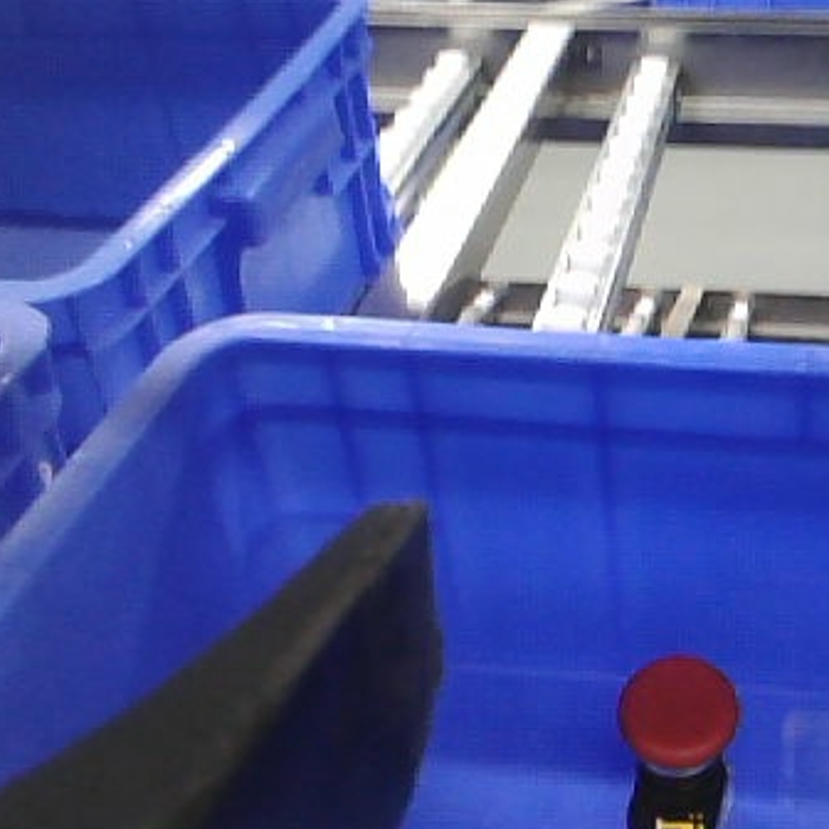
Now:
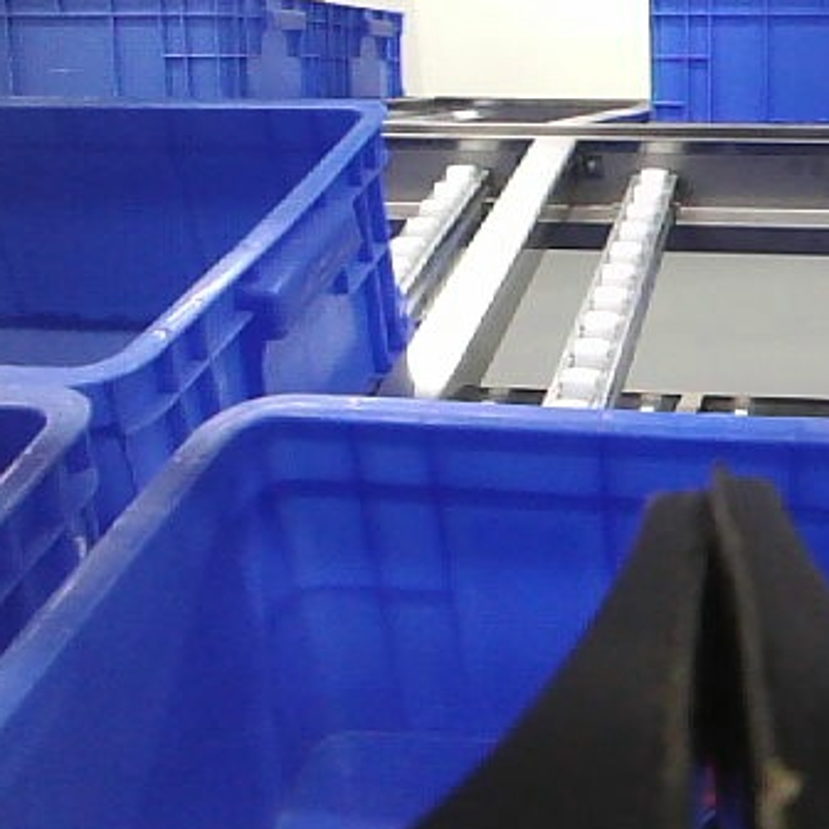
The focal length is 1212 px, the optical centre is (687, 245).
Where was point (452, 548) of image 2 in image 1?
[440, 477]
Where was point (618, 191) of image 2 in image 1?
[617, 81]
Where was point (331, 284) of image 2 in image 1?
[313, 186]
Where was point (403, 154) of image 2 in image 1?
[391, 42]
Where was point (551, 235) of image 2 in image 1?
[548, 129]
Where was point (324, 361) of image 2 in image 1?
[307, 266]
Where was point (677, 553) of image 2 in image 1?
on the gripper
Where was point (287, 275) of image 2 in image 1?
[264, 177]
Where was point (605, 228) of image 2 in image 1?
[604, 122]
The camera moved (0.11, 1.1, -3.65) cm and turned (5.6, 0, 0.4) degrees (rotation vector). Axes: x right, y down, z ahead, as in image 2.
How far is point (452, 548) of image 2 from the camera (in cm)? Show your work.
Match in image 1: (440, 477)
Lens distortion: small
Without the rotation = (440, 477) rotated by (-5.6, 0, -0.4) degrees = (436, 604)
Shift in y = 604 - 548 = 56 px
Pixels from centre = 604 - 245 = 359 px
Depth = (focal length × move down - pixels from centre × move ahead) / shift = (1212 × 1.1 - 359 × (-3.65)) / 56 = (1333.2 - (-1310.35)) / 56 = 2643.55 / 56 = 47.2 cm
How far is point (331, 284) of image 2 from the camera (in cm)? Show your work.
Match in image 1: (313, 186)
Lens distortion: small
Without the rotation = (313, 186) rotated by (-5.6, 0, -0.4) degrees = (313, 307)
Shift in y = 307 - 284 = 23 px
Pixels from centre = 307 - 245 = 62 px
Depth = (focal length × move down - pixels from centre × move ahead) / shift = (1212 × 1.1 - 62 × (-3.65)) / 23 = (1333.2 - (-226.3)) / 23 = 1559.5 / 23 = 67.8 cm
